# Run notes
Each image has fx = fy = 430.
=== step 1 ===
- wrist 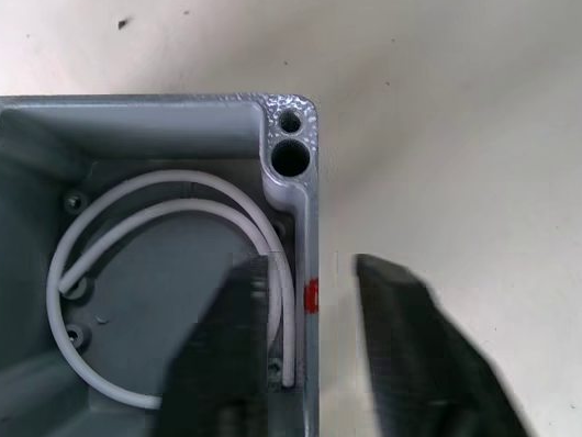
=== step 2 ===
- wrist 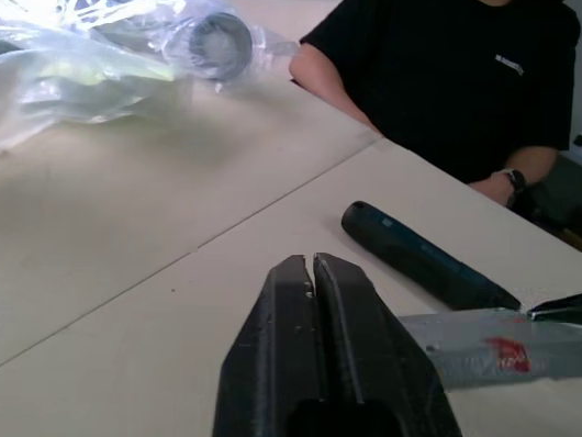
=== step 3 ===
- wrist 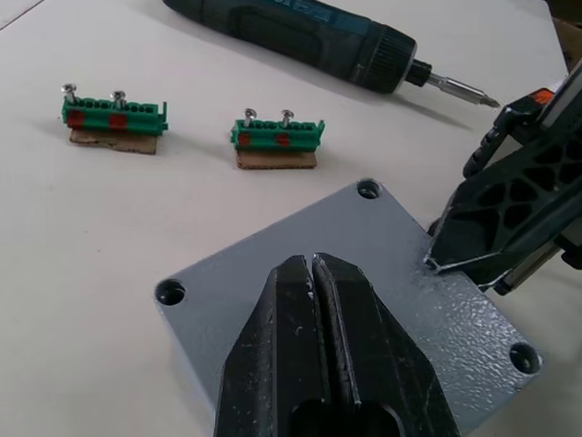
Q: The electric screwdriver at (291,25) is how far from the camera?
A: 27.2 cm
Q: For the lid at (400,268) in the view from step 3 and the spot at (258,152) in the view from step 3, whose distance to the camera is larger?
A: The spot at (258,152) in the view from step 3
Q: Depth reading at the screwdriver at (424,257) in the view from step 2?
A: 36.2 cm
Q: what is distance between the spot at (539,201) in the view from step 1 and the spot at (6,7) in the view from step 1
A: 16.8 cm
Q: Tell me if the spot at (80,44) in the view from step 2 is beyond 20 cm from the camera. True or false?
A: True
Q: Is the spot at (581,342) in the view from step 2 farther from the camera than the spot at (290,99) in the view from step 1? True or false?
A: True
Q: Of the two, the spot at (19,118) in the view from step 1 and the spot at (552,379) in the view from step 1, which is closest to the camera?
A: The spot at (19,118) in the view from step 1
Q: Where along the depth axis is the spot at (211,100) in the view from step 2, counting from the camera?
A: 46.6 cm
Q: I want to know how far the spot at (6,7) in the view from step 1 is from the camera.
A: 12.9 cm
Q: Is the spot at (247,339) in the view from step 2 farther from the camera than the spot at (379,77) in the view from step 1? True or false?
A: False
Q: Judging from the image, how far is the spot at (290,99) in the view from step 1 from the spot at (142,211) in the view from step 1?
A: 5.1 cm
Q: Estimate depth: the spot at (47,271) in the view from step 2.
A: 23.9 cm
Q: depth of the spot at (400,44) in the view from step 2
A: 86.7 cm
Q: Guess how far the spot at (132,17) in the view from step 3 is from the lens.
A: 28.1 cm
